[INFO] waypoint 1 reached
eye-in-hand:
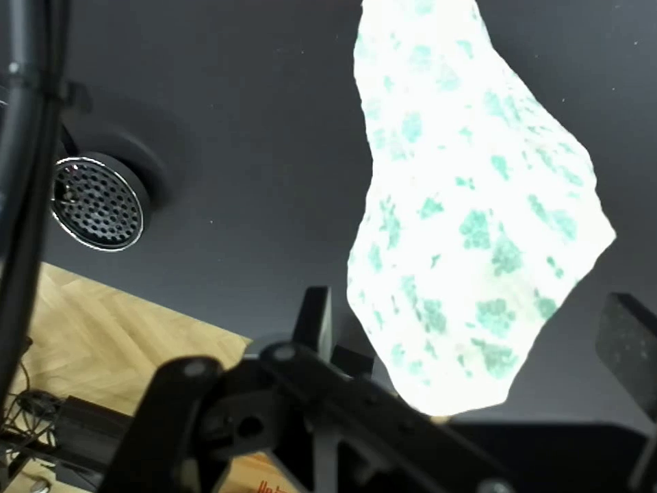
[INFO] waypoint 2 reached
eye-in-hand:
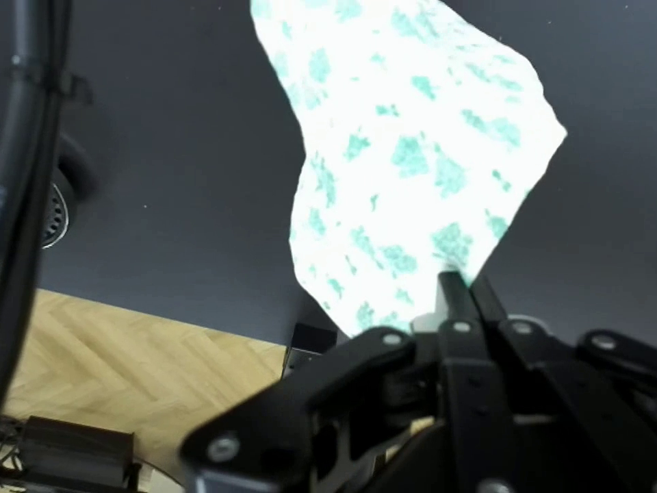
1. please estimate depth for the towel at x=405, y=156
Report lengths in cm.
Estimated at 16.9 cm.
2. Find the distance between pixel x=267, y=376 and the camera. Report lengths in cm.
It's roughly 167.5 cm from the lens.
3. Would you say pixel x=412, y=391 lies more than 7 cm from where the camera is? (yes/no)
yes
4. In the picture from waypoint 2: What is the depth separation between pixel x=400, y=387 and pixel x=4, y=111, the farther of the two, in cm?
My estimate is 29.7 cm.
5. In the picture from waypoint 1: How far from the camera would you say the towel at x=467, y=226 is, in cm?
It's about 17.9 cm away.
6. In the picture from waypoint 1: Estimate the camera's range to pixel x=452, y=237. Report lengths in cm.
It's about 18.1 cm away.
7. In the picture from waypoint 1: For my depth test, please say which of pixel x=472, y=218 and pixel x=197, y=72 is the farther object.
Pixel x=197, y=72 is further away.
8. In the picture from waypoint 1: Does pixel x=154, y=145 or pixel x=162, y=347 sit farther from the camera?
I'd go with pixel x=162, y=347.
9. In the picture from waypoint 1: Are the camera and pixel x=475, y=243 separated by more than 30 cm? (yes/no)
no
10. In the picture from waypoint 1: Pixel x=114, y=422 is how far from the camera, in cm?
That's 191.6 cm.
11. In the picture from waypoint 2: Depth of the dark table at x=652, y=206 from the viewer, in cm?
Its depth is about 41.1 cm.
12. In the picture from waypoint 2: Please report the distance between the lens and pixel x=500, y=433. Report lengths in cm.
8.0 cm.
